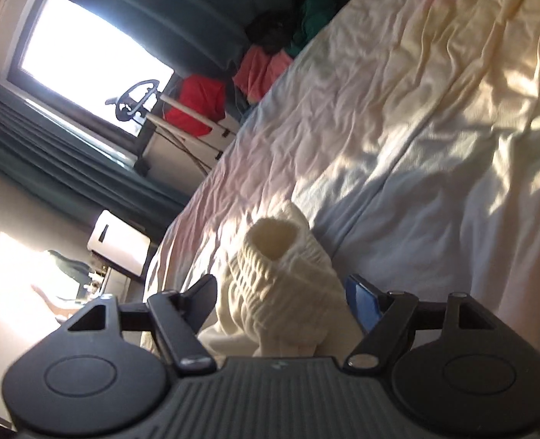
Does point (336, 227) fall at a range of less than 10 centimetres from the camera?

No.

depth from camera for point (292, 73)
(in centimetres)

Approximately 58.1 centimetres.

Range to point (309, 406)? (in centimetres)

Approximately 4.6 centimetres.

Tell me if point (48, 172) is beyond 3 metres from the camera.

No.

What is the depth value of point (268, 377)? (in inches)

Approximately 2.1 inches.

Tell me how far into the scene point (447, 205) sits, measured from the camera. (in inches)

Approximately 7.5 inches.

